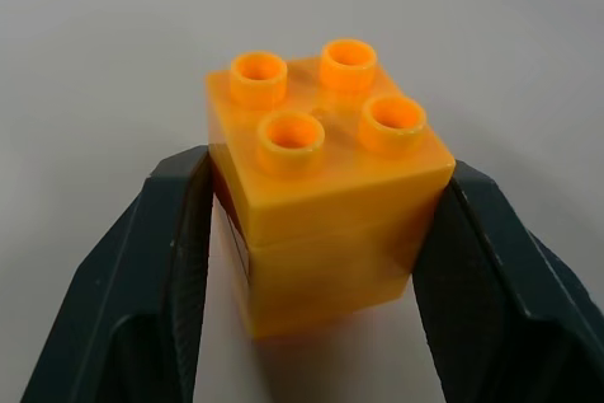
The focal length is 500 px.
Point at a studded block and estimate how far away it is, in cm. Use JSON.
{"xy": [321, 196], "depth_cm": 7.0}
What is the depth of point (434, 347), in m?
0.079
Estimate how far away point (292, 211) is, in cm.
7.1
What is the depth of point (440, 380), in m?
0.076
